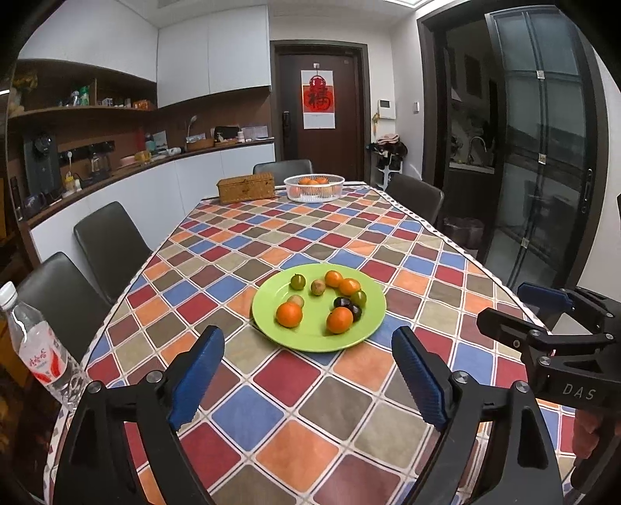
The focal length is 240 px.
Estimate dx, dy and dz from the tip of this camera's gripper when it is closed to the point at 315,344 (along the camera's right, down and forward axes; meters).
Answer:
(0.010, 0.074, 0.180)

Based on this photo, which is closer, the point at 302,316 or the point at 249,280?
the point at 302,316

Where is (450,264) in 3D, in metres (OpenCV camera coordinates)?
(0.338, 0.001, 0.496)

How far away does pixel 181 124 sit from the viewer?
5.760 feet

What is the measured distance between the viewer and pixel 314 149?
2.294 meters

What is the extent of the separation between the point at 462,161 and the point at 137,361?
299.0 centimetres

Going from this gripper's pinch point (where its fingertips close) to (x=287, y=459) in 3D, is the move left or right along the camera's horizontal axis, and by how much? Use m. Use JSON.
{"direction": "left", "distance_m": 0.021}

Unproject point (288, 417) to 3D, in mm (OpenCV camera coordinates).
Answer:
(-22, 175, 235)

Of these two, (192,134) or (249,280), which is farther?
(192,134)

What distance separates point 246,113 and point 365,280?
83.23 inches

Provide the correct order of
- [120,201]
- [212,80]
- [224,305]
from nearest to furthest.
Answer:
[224,305], [120,201], [212,80]

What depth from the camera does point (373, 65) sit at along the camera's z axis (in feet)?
5.670

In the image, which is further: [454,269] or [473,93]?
[473,93]

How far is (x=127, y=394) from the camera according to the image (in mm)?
61

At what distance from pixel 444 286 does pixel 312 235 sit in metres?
0.371

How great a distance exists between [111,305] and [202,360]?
1008 mm

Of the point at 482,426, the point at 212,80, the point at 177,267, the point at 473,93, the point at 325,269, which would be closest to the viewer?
the point at 482,426

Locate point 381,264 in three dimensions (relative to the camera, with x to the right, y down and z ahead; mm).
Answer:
(162, 1, 509)

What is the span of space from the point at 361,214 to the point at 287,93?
197.6 centimetres

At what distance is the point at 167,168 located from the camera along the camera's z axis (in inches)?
61.61

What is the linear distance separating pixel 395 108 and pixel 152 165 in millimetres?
2281

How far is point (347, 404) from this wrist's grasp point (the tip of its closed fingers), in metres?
0.181

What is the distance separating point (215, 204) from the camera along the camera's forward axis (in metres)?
1.011

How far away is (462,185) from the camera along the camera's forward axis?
1.856 m

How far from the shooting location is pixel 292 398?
0.845 feet

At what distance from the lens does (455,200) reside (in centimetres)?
193.0

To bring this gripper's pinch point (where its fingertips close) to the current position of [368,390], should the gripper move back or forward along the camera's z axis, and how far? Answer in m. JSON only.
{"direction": "forward", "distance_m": 0.129}
